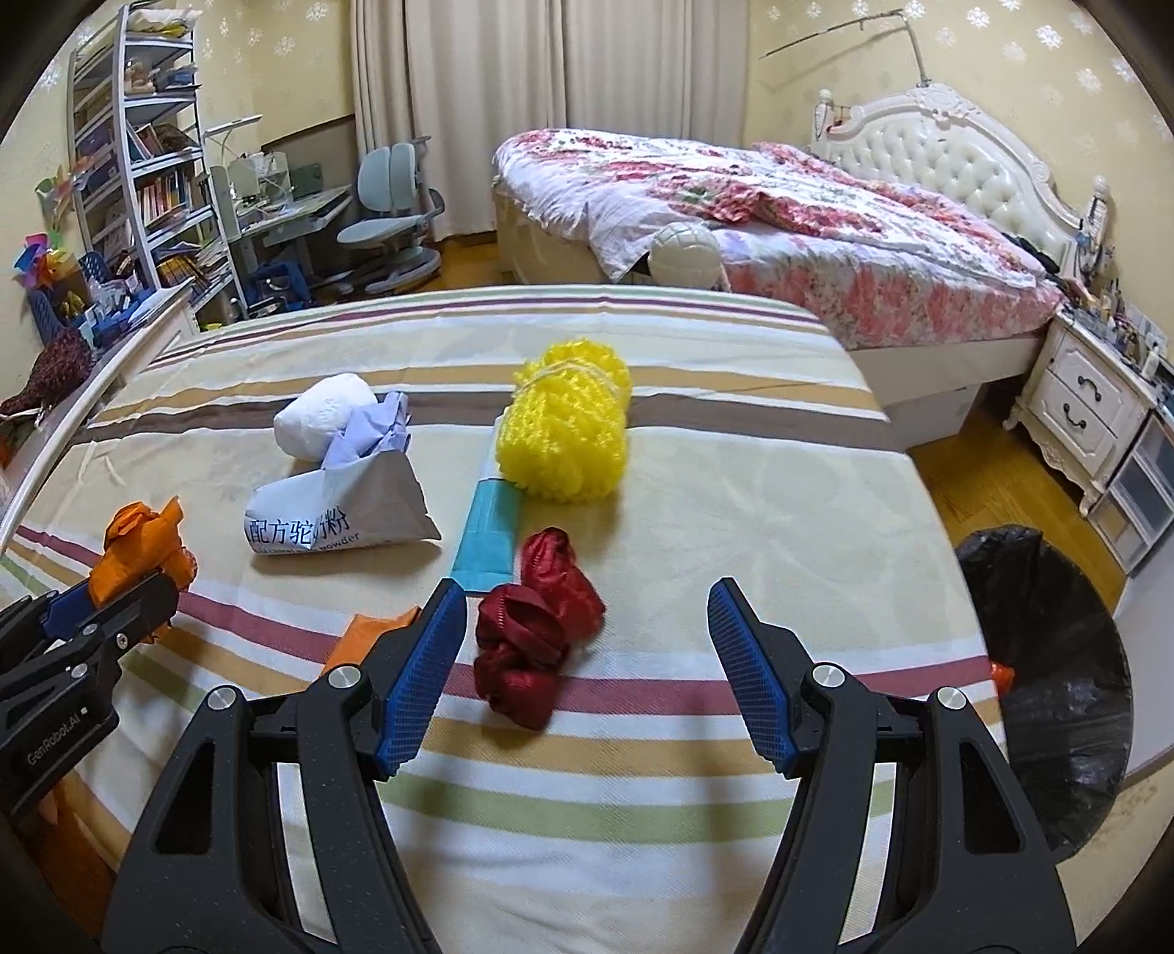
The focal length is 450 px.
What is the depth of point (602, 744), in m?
0.118
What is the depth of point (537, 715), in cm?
11.7
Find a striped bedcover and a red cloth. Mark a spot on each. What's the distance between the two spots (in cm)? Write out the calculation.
Striped bedcover: pixel (629, 826), depth ~ 9.9 cm
Red cloth: pixel (527, 627), depth ~ 12.1 cm
Difference across the image ~ 6.3 cm
Depth difference = 12.1 - 9.9 = 2.2 cm
Total distance = sqrt(difference across the image**2 + depth difference**2) = sqrt(6.3**2 + 2.2**2) = 6.7 cm
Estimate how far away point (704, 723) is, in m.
0.121
